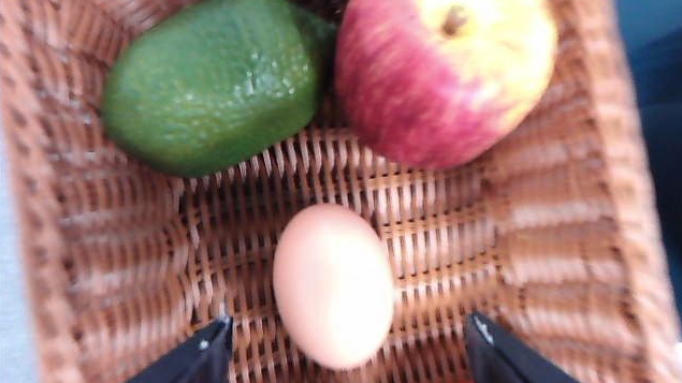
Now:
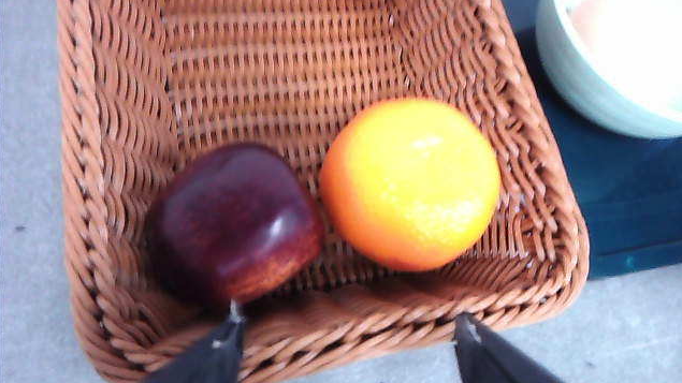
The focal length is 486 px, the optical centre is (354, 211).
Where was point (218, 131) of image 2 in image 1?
[259, 374]
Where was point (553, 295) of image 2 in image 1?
out of view
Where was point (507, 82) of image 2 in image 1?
[649, 377]
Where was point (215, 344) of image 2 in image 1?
on the gripper
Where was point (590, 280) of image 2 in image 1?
out of view
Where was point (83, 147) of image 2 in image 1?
out of view
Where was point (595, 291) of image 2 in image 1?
out of view
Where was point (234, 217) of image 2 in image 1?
out of view
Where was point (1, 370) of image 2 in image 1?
out of view
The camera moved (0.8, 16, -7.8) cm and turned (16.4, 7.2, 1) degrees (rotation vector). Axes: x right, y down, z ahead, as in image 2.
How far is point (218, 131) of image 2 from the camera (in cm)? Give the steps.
Match in image 1: (259, 374)
Lens distortion: small
Corrected for the turn = (259, 374) rotated by (-16.4, -7.2, -1) degrees = (177, 564)
Parallax in y = 564 − 131 = 433 px
Pixels from centre = 564 − 211 = 353 px
Depth = (focal length × move down − pixels from centre × move ahead) / parallax = (486 × 16 − 353 × (-7.8)) / 433 = (7776 − (-2753.4)) / 433 = 10529.4 / 433 = 24.3 cm
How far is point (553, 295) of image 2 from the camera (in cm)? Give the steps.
Match in image 1: out of view, so can't triangulate
Depth ≈ 19.6 cm
